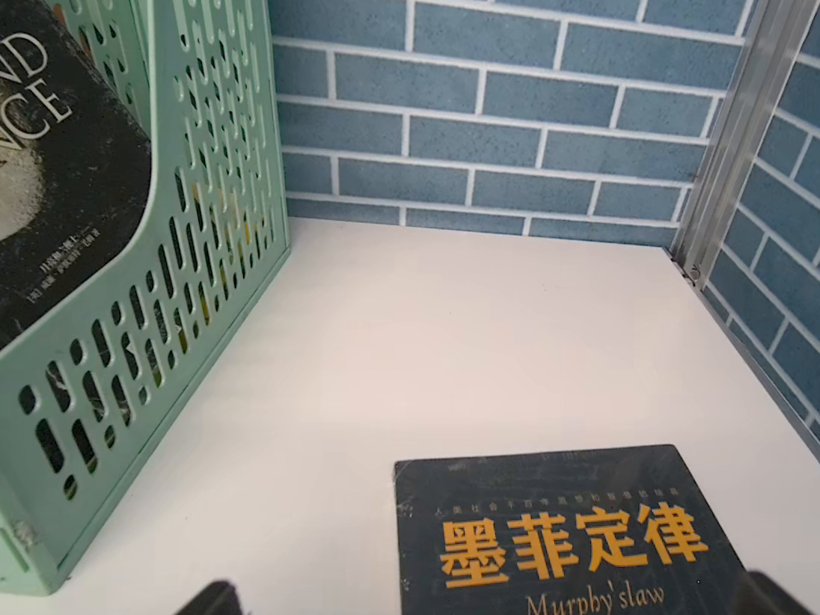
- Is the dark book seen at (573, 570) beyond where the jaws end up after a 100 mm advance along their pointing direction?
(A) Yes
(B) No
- (B) No
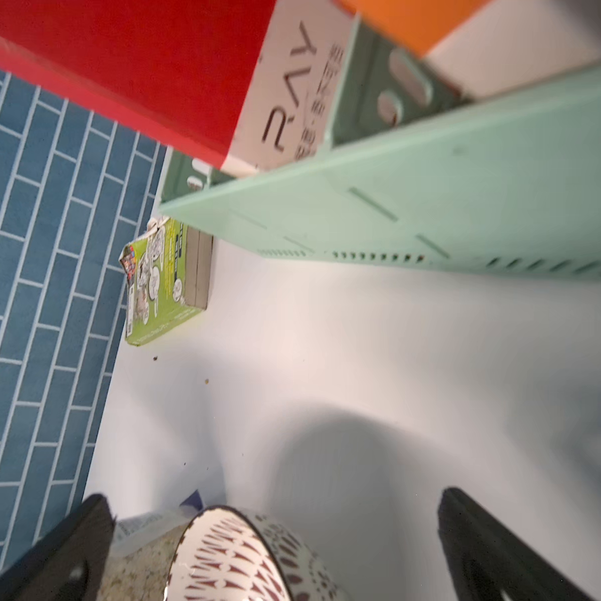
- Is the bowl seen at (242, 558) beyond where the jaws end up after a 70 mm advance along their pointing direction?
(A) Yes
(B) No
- (B) No
